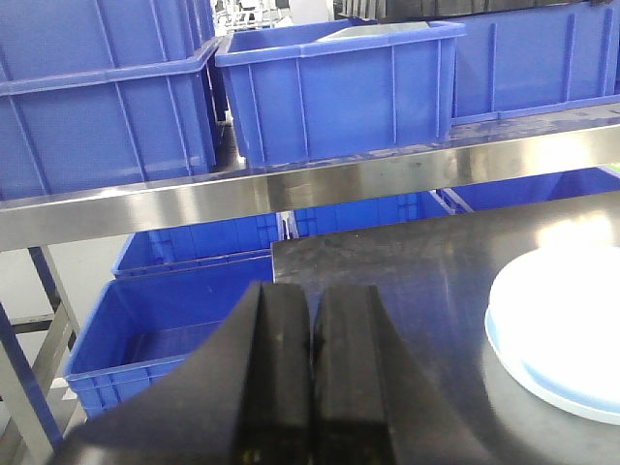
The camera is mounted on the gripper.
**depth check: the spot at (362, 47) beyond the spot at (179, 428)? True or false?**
True.

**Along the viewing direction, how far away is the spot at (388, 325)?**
The camera is 9.9 centimetres from the spot at (388, 325).

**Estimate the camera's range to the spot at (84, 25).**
The spot at (84, 25) sits about 60.0 centimetres away.

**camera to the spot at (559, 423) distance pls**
36.0 centimetres or so.

